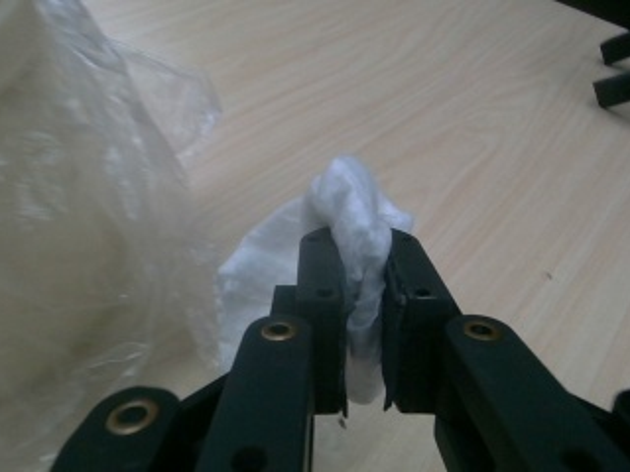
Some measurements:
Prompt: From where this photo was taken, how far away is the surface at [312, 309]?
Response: 0.077 m

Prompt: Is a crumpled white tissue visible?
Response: yes

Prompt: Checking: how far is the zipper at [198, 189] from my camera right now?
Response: I can't spot any zipper.

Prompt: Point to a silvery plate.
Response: I don't see any silvery plate in this image.

